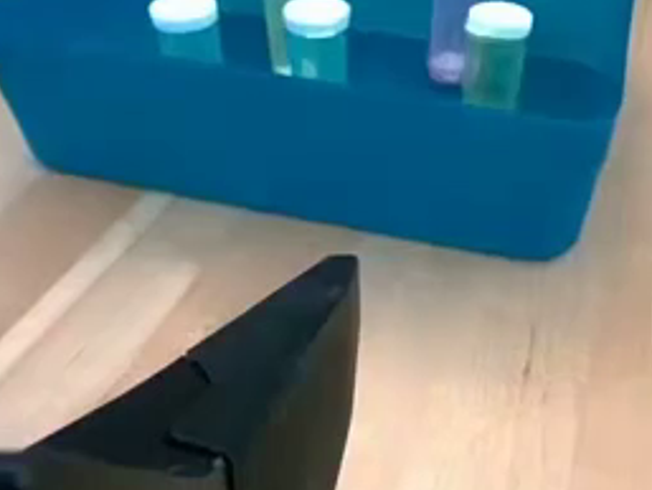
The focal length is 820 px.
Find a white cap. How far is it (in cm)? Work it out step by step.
Position in the image: (183, 11)
Edges: (150, 13), (216, 13)
Size in pixels = 216 - 150 = 66 px
Real size ≈ 2.7 cm
Distance = focal length × real size / size in pixels = 820 × 2.7 / 66 = 33.5 cm
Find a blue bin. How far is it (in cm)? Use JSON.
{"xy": [369, 153], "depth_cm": 30.0}
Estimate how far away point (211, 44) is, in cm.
34.4
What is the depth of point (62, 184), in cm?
34.8
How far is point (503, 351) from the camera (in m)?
0.279
